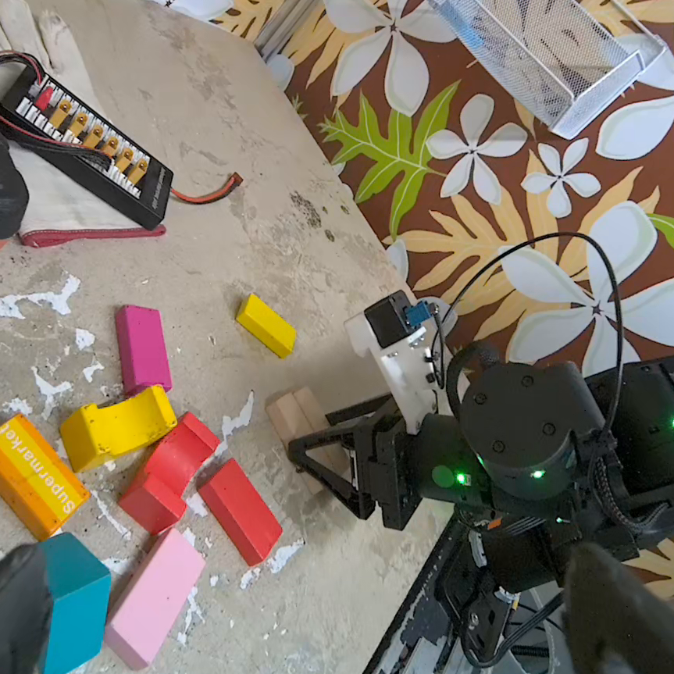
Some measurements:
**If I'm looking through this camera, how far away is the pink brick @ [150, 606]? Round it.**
28 cm

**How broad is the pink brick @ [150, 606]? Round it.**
3 cm

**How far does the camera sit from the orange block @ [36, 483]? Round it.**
27 cm

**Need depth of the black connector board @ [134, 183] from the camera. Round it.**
43 cm

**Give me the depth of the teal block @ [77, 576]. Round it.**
25 cm

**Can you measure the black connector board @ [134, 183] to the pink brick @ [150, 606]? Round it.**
29 cm

